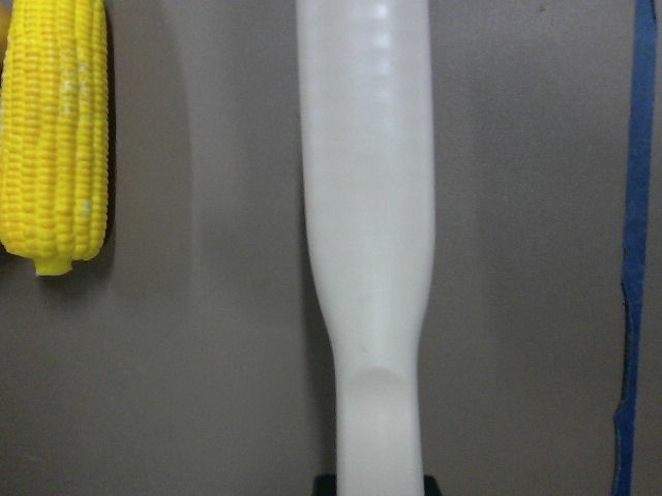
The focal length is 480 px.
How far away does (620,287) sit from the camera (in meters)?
0.226

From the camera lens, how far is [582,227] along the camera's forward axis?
22.8 cm

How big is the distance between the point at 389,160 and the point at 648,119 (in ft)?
0.551

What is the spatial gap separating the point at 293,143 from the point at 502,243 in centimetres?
11.9

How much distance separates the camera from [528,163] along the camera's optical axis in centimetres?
23.2

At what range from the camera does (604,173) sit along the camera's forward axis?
22.5cm

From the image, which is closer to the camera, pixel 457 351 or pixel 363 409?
pixel 363 409

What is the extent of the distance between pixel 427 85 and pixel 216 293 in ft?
0.587

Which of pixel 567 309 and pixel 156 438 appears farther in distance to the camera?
pixel 156 438

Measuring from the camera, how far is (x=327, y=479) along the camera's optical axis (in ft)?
0.434

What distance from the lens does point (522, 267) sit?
23.4cm

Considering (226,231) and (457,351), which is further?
(226,231)

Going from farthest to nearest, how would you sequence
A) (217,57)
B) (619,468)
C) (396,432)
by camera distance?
(217,57)
(619,468)
(396,432)

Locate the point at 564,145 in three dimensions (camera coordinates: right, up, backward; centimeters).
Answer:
(11.1, 4.8, -22.8)

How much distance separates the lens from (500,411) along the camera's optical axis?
239 millimetres

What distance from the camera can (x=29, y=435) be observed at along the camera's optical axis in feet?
0.971

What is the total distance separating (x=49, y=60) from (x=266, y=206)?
5.05 inches

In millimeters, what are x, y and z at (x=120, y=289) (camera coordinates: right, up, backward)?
(-123, -25, -279)

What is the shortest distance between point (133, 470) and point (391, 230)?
0.816 ft

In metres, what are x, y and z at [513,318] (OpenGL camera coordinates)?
(0.089, -0.036, -0.236)

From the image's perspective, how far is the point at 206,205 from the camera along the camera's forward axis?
0.266 m

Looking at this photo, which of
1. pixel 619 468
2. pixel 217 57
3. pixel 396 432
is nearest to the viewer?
pixel 396 432

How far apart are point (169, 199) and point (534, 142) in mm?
195
